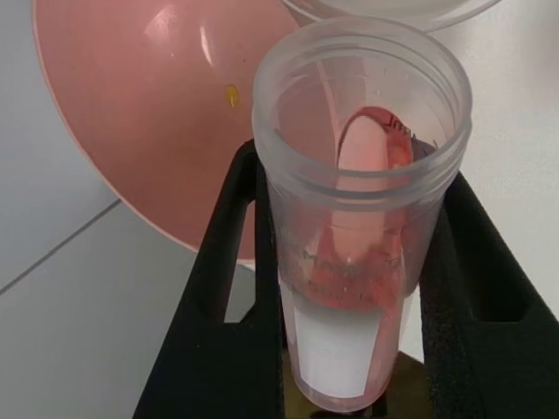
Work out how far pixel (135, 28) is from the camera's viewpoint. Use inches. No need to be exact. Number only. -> 10
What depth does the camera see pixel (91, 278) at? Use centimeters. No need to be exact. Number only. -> 45
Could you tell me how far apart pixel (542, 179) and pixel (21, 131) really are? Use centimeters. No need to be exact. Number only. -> 28
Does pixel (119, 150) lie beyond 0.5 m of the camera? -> nope
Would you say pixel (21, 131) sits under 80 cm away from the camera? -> yep
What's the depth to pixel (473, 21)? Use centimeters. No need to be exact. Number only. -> 21
